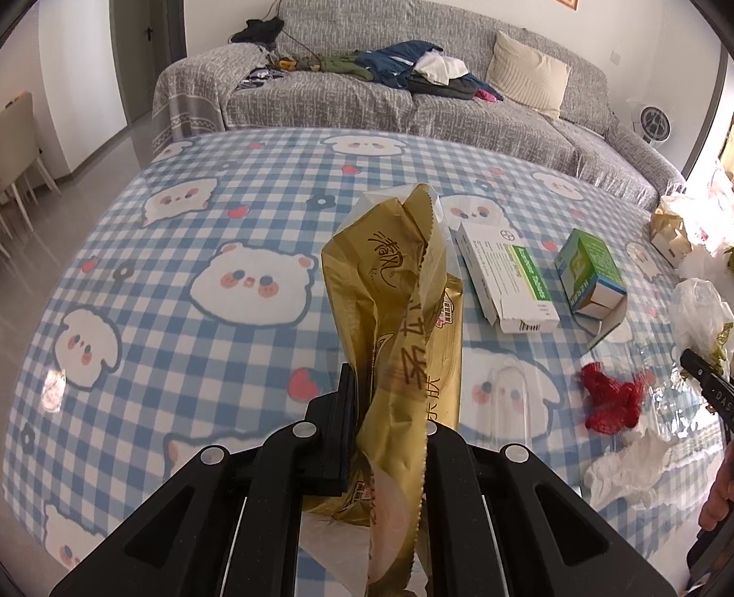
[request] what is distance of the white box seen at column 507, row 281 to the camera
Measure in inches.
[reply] 8.4 inches
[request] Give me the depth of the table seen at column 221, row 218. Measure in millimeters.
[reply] 263 millimeters
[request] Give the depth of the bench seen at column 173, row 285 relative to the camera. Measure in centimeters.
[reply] 21.0 centimeters
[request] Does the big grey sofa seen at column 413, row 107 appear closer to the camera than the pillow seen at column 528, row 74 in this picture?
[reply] yep
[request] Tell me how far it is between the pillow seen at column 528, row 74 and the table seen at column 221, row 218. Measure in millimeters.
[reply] 1519 millimeters
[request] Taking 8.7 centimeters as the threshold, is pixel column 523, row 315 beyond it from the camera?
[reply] yep
